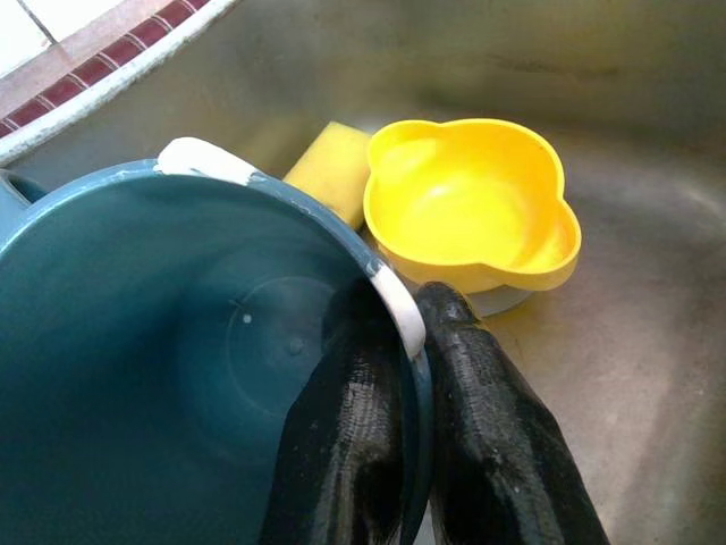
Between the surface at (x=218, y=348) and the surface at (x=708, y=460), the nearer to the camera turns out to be the surface at (x=218, y=348).
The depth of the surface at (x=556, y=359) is 9.6 in.
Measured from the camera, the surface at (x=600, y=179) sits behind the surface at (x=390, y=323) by 8.4 in.
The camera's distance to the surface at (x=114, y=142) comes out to 9.3 in.
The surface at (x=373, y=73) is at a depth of 13.4 in.
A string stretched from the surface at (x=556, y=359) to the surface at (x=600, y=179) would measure 4.8 in.
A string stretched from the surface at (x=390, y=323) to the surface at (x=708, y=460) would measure 8.4 in.
